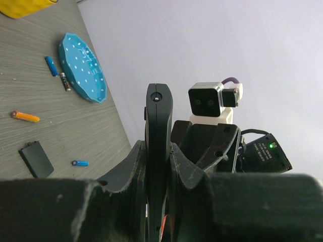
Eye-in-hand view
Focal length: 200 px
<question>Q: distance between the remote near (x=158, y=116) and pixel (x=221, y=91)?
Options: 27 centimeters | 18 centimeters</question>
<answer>18 centimeters</answer>
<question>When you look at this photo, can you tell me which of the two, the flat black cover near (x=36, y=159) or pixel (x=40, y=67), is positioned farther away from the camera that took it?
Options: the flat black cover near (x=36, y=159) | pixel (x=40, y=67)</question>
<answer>pixel (x=40, y=67)</answer>
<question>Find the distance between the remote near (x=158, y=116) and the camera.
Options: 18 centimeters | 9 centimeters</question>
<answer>9 centimeters</answer>
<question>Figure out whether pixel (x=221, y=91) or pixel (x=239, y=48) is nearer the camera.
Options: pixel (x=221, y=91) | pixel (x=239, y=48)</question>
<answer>pixel (x=221, y=91)</answer>
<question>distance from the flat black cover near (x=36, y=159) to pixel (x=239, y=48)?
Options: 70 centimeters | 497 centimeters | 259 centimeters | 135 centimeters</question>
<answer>70 centimeters</answer>
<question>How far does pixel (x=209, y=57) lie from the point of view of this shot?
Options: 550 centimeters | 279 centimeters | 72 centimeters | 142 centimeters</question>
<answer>72 centimeters</answer>
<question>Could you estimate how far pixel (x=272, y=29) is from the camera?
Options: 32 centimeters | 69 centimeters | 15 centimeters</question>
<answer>69 centimeters</answer>
